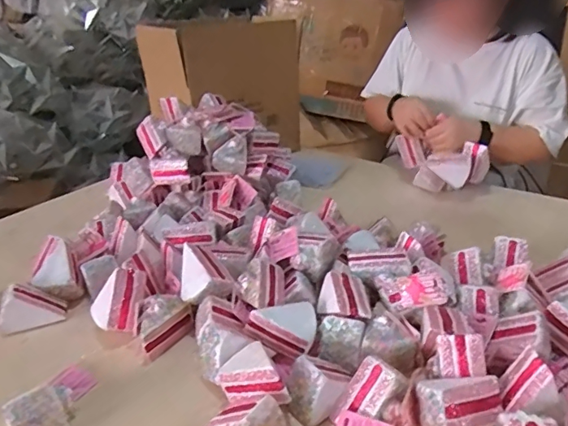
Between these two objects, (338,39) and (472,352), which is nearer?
(472,352)

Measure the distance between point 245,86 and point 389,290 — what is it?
0.886 metres

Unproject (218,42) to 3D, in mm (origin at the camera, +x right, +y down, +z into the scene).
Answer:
(-175, -459, 1326)

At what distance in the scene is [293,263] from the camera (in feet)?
2.522

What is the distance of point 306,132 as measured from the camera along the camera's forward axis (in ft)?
8.930

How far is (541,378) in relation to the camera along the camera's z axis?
0.516 m

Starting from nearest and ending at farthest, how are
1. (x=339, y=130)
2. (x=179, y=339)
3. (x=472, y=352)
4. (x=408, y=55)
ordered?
(x=472, y=352) < (x=179, y=339) < (x=408, y=55) < (x=339, y=130)

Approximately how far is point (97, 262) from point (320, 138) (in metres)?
2.034

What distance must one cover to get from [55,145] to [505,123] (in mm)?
2226

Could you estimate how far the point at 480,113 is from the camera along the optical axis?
1.241 meters

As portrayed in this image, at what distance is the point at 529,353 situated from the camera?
539 millimetres

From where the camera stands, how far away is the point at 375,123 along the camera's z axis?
1.312m

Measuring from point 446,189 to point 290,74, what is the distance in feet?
1.906

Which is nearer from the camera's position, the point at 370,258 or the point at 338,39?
the point at 370,258

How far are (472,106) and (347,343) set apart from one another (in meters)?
0.849

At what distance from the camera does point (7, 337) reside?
77.9 centimetres

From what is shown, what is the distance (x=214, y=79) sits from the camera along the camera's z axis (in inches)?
53.33

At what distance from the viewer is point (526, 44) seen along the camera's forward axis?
1.195m

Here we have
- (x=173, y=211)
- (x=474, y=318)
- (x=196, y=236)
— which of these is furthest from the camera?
(x=173, y=211)

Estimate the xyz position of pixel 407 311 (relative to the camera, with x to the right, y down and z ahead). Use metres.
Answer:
(0.172, 0.138, 0.678)

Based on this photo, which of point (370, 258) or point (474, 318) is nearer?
point (474, 318)

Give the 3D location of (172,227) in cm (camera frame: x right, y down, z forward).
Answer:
(-20.7, 2.6, 91.6)

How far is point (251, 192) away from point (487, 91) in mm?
668
